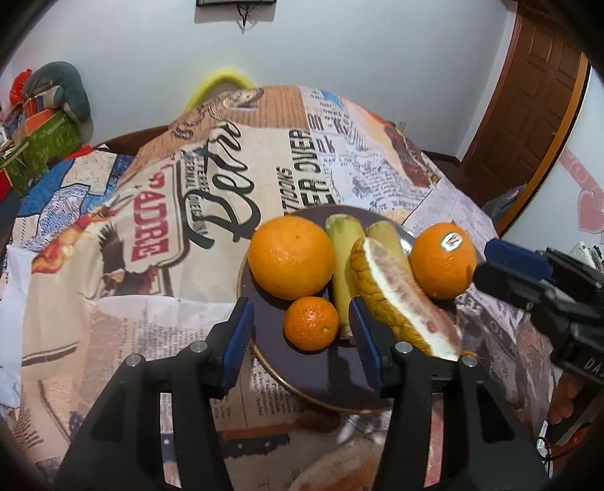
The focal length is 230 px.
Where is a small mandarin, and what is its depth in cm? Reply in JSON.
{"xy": [311, 322], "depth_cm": 13.8}
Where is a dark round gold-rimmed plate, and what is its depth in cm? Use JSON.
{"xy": [321, 377], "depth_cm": 13.6}
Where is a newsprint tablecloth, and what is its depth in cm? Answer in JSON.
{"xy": [150, 302], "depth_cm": 14.3}
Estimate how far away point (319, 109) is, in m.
0.459
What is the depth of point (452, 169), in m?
1.821
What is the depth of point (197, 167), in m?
0.269
